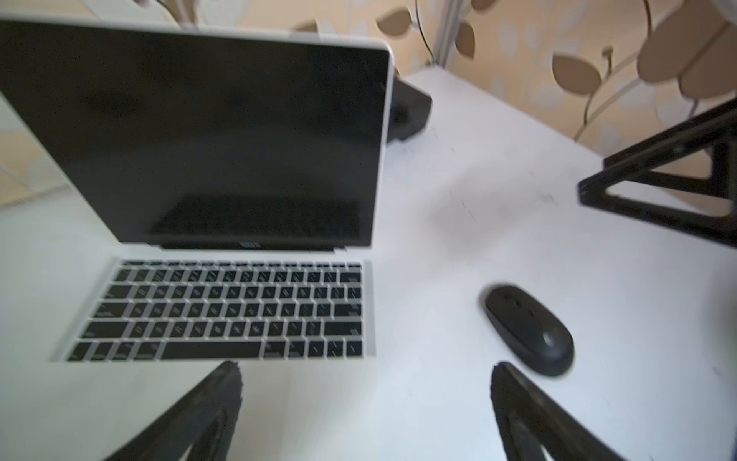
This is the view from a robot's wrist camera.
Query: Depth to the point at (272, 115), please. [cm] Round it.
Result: 21 cm
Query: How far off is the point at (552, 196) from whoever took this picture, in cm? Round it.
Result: 42 cm
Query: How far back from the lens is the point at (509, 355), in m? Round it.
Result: 0.27 m
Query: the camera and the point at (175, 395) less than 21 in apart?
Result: yes
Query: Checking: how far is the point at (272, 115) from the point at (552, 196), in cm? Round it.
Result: 43 cm
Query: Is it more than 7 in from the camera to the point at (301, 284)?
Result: yes
